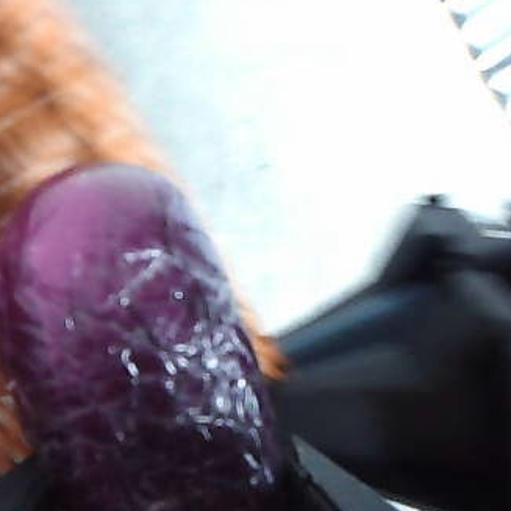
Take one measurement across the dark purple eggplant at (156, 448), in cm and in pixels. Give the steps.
Real size: about 3.5 cm
Edges: (56, 487), (268, 405)
Size in pixels = sqrt((268 - 56)^2 + (487 - 405)^2) = 227 px
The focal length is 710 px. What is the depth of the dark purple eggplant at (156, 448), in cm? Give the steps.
Depth = focal length * real size / size in pixels = 710 * 3.5 / 227 = 10.9 cm
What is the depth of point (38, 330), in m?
0.098
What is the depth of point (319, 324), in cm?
21.7
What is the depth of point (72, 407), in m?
0.100
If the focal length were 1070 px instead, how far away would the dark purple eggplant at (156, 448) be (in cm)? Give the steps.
Depth = focal length * real size / size in pixels = 1070 * 3.5 / 227 = 16.5 cm
